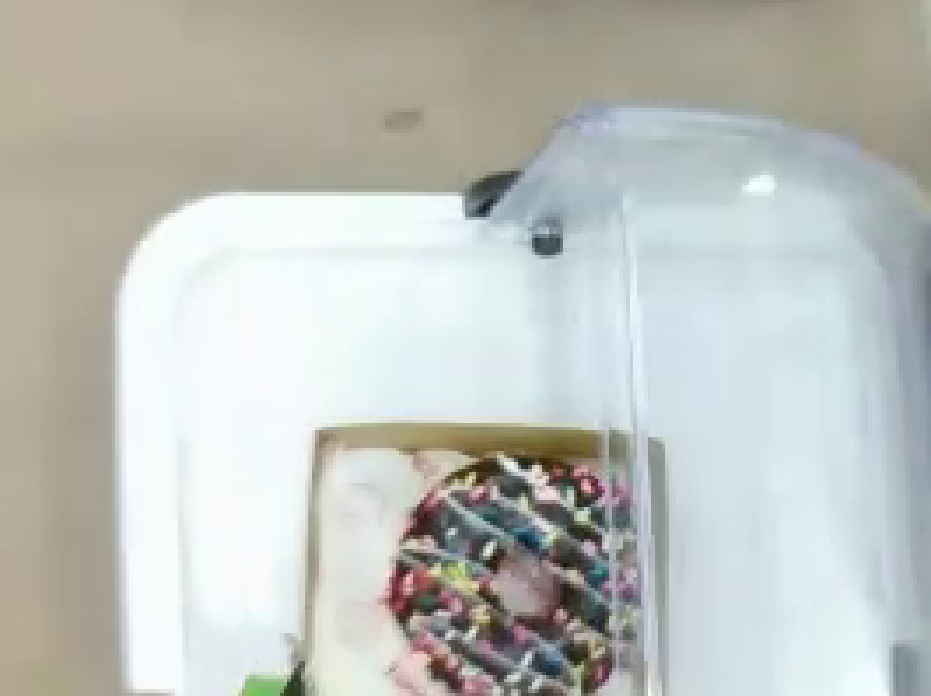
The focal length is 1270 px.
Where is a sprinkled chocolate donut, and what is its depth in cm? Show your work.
Position in the image: (516, 589)
Endpoints: (390, 584), (631, 584)
Size in the image = 631 - 390 = 241 px
True size: about 8.5 cm
Depth = focal length * true size / size in the image = 1270 * 8.5 / 241 = 44.8 cm
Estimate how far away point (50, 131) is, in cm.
45.7
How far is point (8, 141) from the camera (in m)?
0.453
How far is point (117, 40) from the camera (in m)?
0.469
